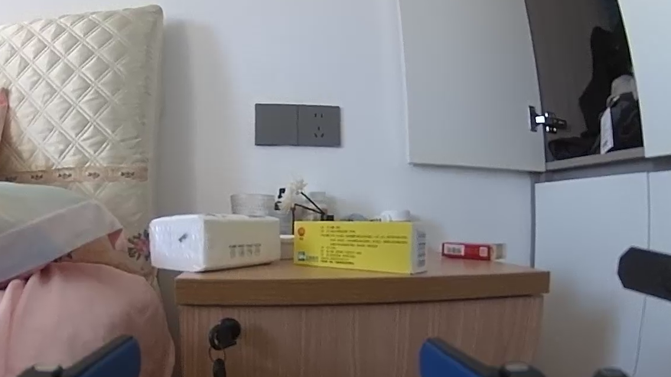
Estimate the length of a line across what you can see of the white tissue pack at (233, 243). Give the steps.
Physical span ~ 15.8 cm
Endpoints: (150, 243), (280, 243)
Span in the image = 280 - 150 = 130 px
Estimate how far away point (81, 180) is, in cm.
67.3
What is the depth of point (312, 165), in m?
0.858
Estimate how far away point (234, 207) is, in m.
0.742
